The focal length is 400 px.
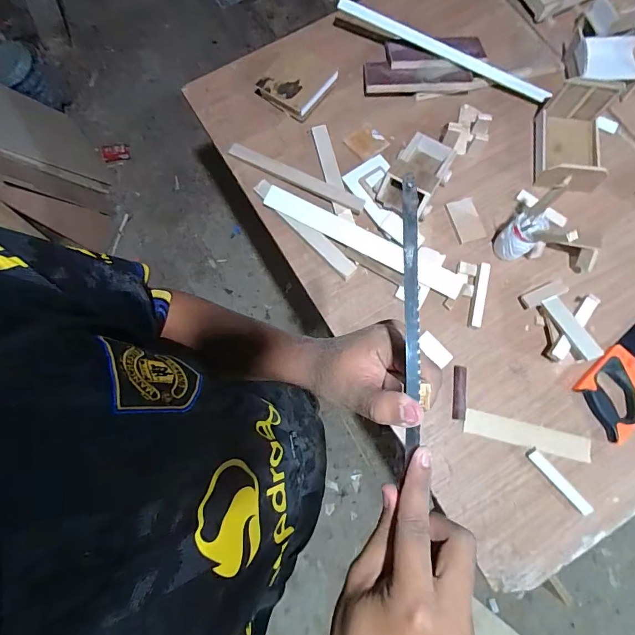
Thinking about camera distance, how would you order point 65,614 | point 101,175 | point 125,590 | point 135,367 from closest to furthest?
point 65,614 < point 125,590 < point 135,367 < point 101,175

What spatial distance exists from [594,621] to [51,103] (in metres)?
2.621

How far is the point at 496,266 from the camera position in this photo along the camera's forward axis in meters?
0.793

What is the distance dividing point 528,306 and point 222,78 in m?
0.808

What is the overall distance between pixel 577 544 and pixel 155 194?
165.9 cm

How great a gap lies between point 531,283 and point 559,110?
14.97 inches

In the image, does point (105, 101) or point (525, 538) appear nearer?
point (525, 538)

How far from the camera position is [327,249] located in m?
0.793

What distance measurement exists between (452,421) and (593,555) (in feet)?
3.493

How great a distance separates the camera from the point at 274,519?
0.362m

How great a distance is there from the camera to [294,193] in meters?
0.826

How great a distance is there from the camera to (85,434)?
0.212 m

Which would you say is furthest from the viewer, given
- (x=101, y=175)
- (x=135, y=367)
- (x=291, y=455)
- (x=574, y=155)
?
(x=101, y=175)

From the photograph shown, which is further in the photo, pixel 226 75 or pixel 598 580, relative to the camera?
pixel 598 580

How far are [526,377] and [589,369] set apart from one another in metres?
0.109

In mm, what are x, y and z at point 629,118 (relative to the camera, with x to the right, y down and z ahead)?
(698, -444, 890)

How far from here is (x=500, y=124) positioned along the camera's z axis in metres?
0.866

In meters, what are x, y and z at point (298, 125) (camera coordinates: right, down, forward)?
(-0.041, -0.415, 0.861)

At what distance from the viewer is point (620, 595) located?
52.03 inches

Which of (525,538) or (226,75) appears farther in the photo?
(226,75)

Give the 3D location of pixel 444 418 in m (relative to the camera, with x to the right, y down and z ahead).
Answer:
(0.233, 0.184, 0.730)

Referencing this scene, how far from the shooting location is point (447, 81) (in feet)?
2.867

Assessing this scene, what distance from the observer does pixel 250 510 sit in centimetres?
32.5
